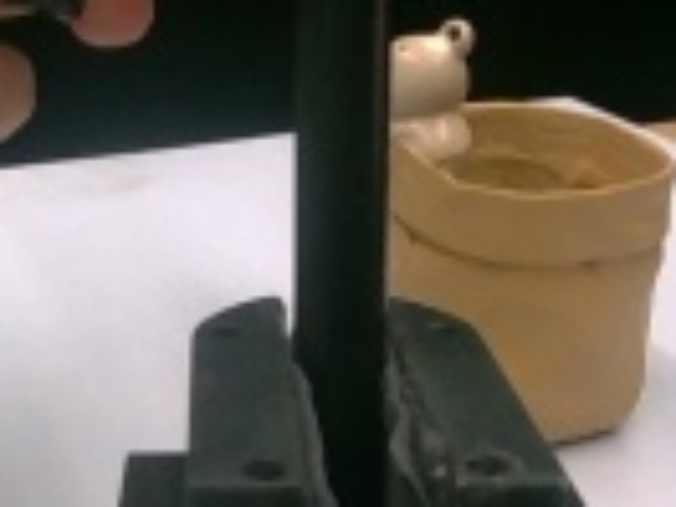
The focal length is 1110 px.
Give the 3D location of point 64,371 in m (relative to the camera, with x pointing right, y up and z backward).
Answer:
(-0.085, -0.036, -0.335)

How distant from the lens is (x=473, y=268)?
0.925 ft

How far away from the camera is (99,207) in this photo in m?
0.47

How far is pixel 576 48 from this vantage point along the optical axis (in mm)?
1290

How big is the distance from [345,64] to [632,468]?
0.24 metres

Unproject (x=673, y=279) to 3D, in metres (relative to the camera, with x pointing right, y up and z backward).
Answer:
(0.120, -0.010, -0.418)

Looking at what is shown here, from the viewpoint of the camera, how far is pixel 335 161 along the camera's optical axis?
8.7 centimetres

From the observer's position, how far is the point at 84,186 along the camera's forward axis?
0.49 meters

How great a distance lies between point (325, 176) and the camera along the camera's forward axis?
0.285ft

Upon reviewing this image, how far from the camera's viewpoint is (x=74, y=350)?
34.7 cm

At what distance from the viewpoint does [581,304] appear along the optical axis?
11.20 inches

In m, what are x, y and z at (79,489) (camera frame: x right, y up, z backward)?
(-0.067, -0.061, -0.278)

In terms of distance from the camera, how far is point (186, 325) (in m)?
0.37
